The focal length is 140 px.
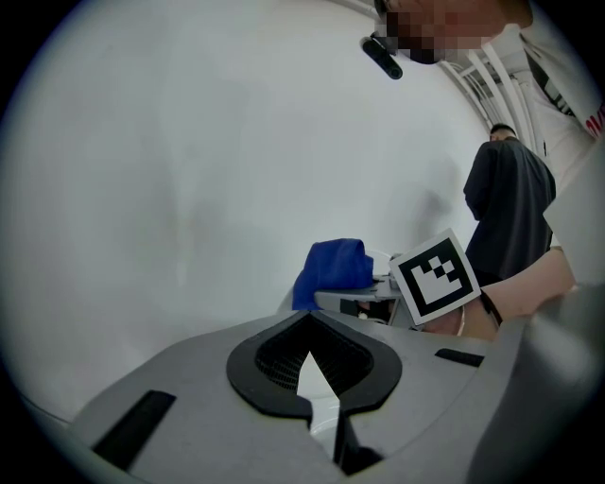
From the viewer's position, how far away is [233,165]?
1.478 ft

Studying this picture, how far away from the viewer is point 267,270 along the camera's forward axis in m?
0.557

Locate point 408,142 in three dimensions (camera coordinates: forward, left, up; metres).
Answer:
(0.540, -0.524, 0.501)

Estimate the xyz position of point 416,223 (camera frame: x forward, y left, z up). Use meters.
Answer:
(0.641, -0.589, 0.094)

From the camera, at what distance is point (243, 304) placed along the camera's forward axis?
1.874 feet

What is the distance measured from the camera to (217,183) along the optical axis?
1.491ft

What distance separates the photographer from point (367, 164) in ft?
1.747

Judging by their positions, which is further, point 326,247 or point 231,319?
point 231,319

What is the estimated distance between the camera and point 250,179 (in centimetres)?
47.3

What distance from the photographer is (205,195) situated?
0.454 m

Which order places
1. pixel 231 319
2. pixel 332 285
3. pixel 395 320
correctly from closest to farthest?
pixel 395 320 < pixel 332 285 < pixel 231 319

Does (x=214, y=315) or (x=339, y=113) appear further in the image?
(x=214, y=315)

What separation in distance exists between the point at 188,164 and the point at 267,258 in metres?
0.475

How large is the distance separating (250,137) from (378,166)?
535 mm

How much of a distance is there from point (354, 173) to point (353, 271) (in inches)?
19.35

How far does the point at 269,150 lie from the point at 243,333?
55.6 centimetres

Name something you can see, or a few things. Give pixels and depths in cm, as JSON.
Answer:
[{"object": "cloth", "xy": [331, 268], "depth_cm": 19.6}]

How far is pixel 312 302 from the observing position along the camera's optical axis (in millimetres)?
205
